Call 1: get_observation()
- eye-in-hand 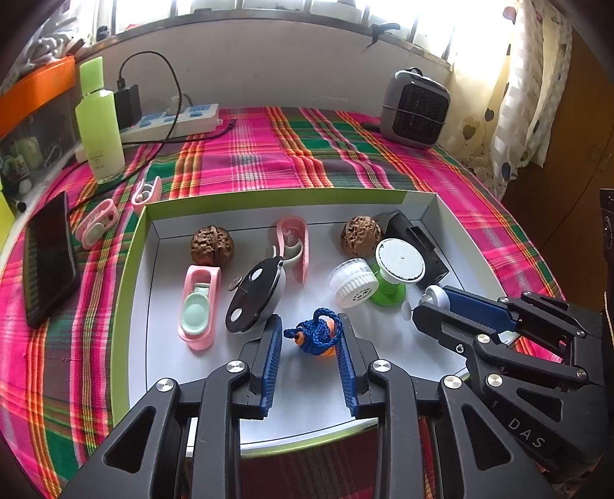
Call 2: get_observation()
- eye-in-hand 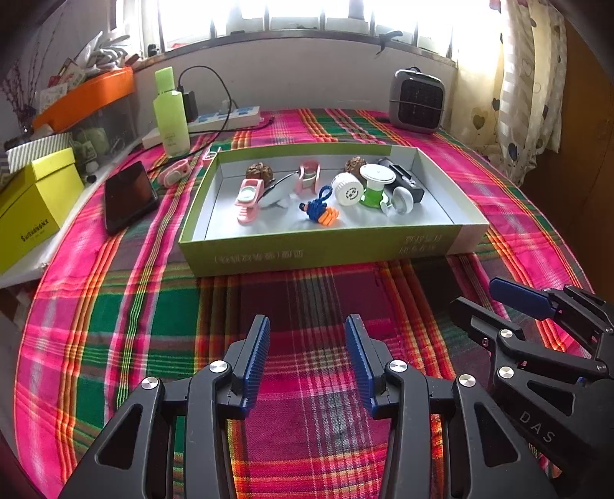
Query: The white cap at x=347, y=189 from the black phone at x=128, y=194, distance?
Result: I'd say 26.6 centimeters.
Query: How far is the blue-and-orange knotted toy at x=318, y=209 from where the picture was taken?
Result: 18.6 centimeters or so.
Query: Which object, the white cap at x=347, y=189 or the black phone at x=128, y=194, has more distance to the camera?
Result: Looks like the black phone.
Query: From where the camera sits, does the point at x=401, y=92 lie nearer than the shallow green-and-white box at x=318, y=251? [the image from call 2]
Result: No.
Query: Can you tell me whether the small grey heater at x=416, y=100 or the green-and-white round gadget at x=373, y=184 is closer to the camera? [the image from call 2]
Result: The green-and-white round gadget is nearer the lens.
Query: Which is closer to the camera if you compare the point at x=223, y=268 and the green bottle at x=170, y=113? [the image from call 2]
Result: The closer one is the point at x=223, y=268.
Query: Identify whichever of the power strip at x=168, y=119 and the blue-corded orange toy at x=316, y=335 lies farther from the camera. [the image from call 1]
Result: The power strip is deeper.
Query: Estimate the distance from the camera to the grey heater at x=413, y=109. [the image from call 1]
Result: I'd say 29.5 centimeters.
